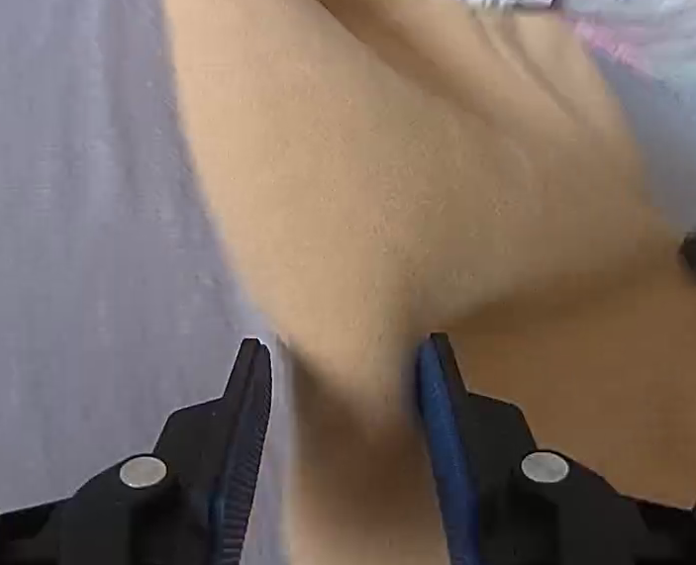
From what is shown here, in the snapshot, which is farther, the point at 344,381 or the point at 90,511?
the point at 344,381

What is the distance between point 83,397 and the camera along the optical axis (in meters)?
0.135

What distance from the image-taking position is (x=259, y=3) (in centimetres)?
16.9

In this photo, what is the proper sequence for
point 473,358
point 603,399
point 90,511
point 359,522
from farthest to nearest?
point 603,399 → point 473,358 → point 359,522 → point 90,511

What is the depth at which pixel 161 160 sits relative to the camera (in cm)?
17.4

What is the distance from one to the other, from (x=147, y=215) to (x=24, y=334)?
5.1cm

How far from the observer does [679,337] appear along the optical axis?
8.06 inches

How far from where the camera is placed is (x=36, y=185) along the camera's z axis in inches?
5.80

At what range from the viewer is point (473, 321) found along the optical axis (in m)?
0.153

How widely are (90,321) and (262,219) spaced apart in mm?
51

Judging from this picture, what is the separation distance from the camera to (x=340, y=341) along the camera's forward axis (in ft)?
0.436

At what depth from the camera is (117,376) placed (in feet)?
0.464

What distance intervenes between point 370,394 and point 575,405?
0.078 m

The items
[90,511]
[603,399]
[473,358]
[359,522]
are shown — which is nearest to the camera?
[90,511]

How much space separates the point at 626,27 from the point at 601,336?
37.0cm

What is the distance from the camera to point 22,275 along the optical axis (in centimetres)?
13.6

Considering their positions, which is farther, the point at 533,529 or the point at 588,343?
the point at 588,343

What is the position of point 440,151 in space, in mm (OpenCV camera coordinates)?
(25, -34, 159)

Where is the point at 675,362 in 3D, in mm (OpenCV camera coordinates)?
(119, 32, 200)

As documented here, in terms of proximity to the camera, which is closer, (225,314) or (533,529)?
(533,529)

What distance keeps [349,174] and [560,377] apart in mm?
87

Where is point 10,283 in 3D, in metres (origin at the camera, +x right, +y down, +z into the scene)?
(-0.082, 0.002, 0.133)

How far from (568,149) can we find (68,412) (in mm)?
180
